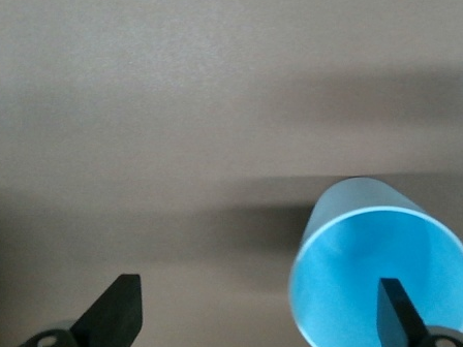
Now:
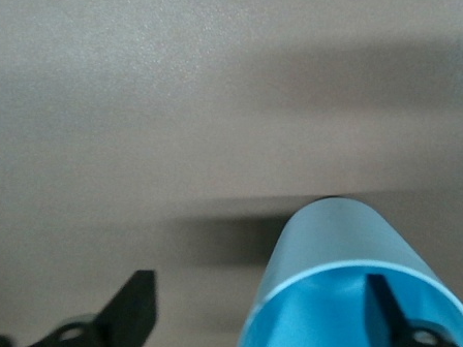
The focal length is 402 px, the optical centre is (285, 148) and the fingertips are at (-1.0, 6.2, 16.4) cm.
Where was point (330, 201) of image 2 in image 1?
[355, 182]
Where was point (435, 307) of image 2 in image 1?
[442, 249]
